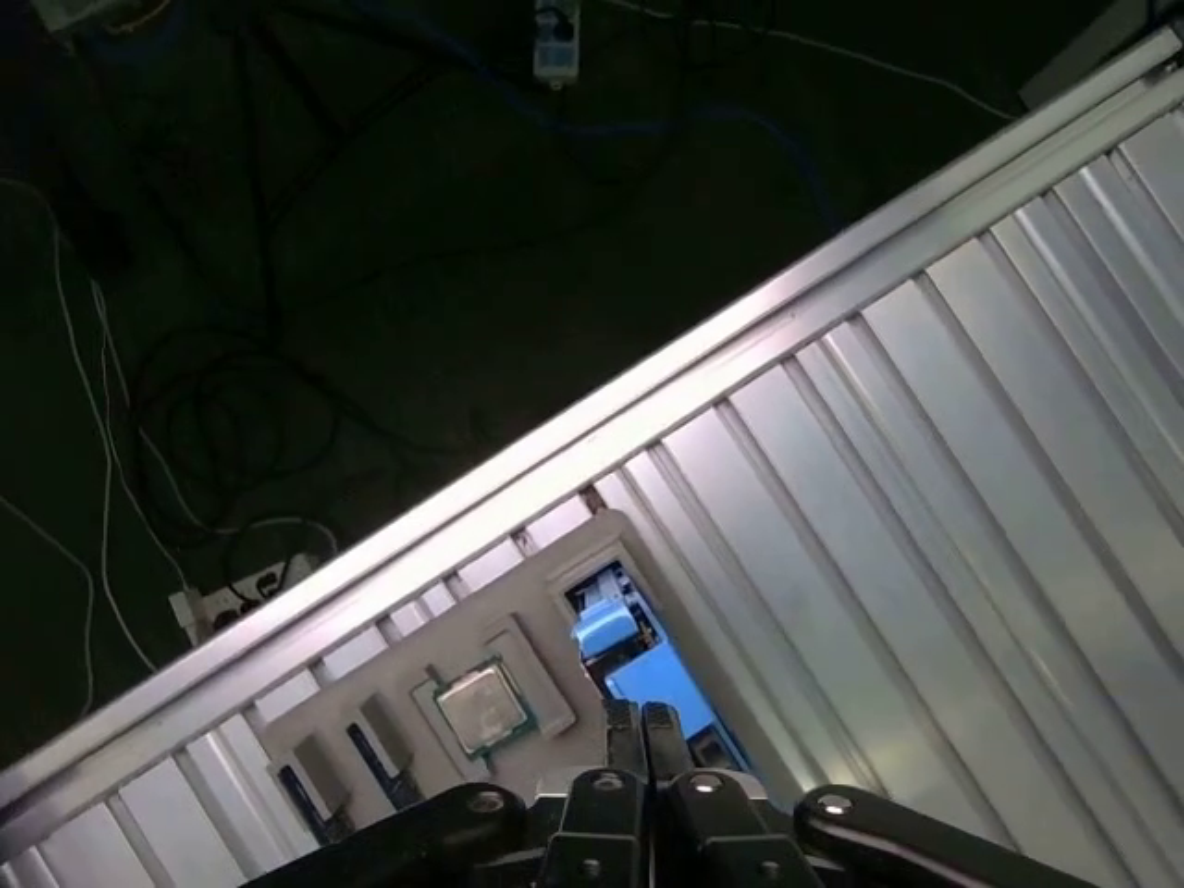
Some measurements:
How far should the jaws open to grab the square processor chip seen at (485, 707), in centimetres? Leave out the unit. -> 3.7
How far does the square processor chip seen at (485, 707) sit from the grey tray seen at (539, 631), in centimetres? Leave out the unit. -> 4.2
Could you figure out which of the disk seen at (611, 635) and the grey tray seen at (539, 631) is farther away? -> grey tray
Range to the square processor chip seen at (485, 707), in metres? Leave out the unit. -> 0.339
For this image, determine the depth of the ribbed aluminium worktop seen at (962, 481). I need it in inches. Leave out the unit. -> 14.4
